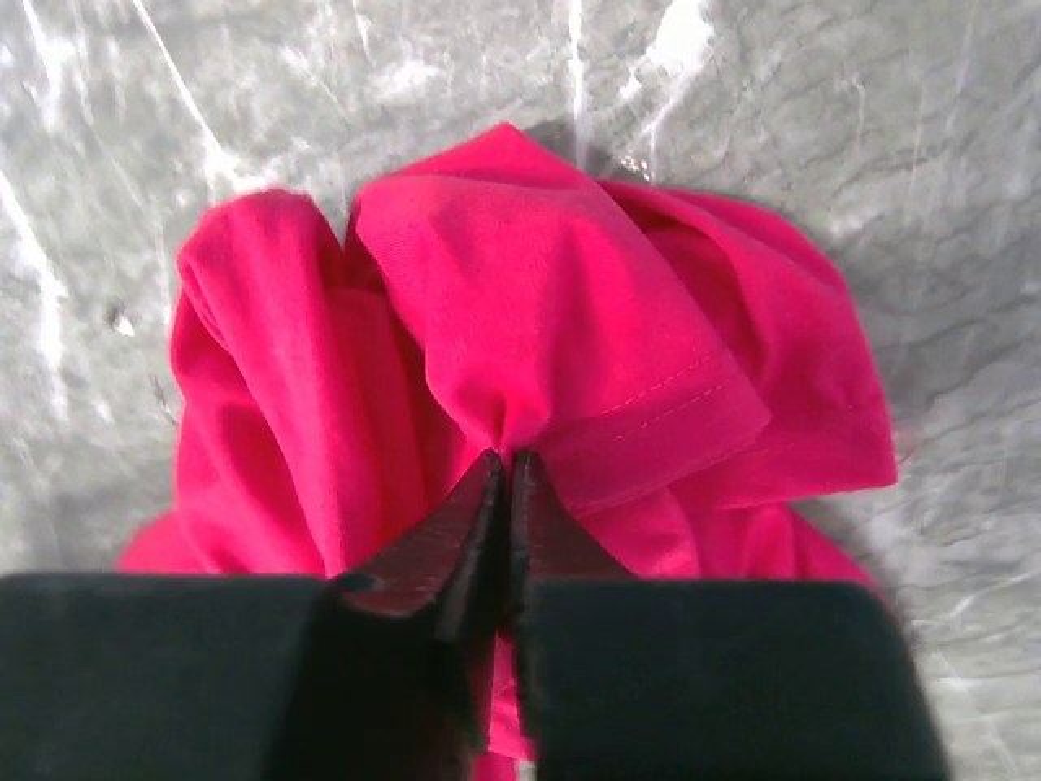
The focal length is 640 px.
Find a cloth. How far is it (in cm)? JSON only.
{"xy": [659, 337], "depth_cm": 14.2}
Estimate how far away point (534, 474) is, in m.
0.125
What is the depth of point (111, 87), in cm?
22.0
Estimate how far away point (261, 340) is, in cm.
14.6
